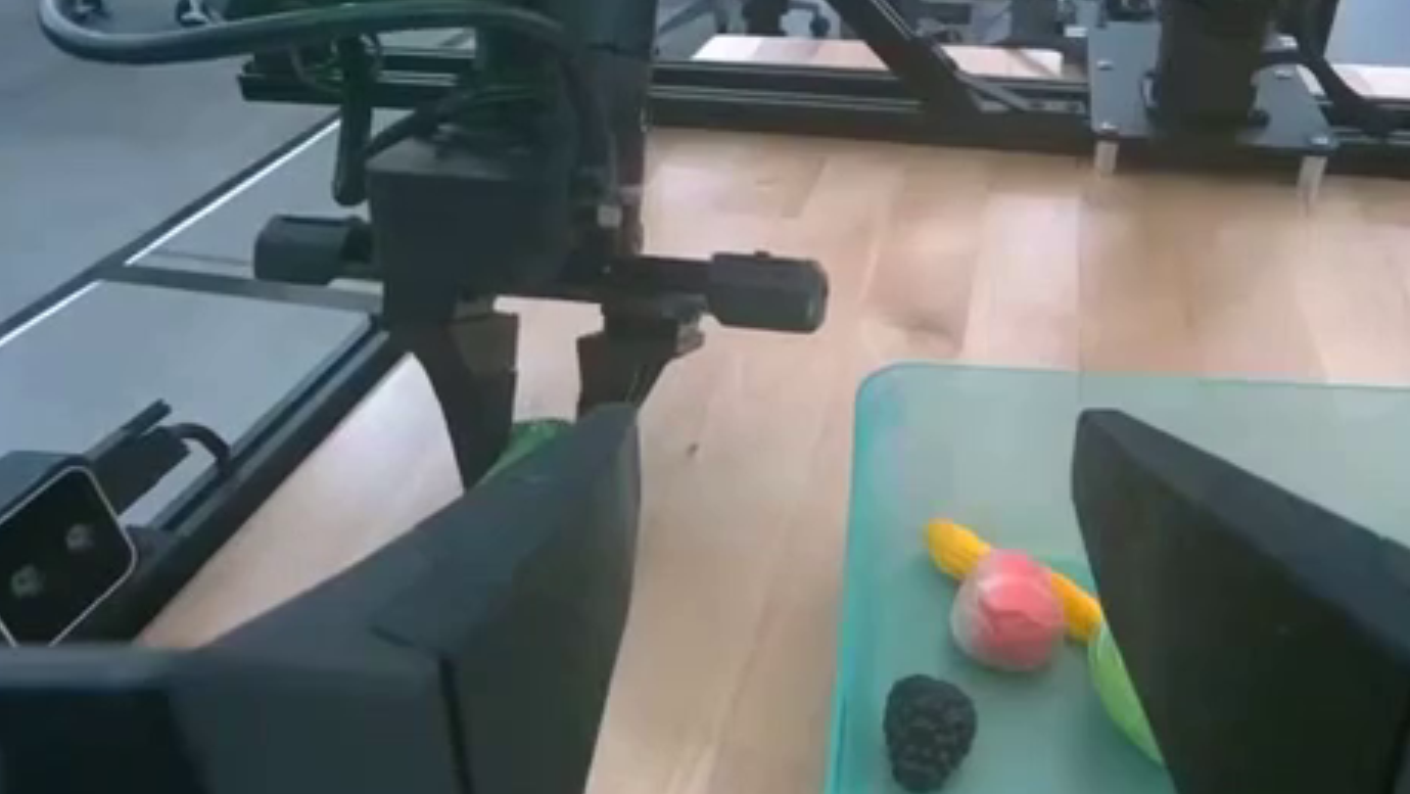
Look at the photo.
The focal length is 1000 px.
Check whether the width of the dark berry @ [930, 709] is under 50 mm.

yes

